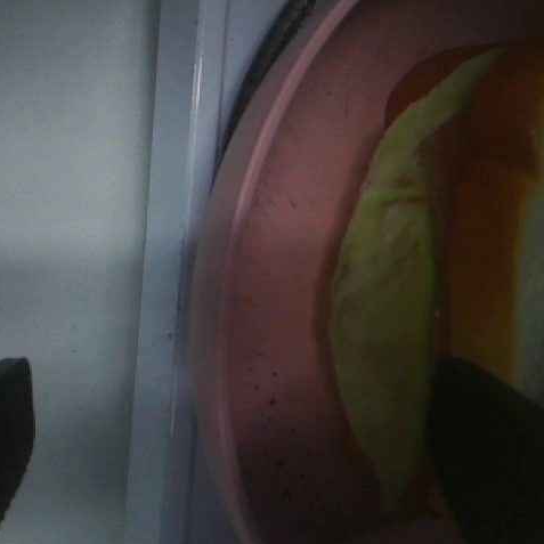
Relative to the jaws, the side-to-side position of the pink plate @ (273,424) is 12 millimeters to the right.
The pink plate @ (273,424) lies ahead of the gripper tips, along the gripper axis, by 33 millimeters.
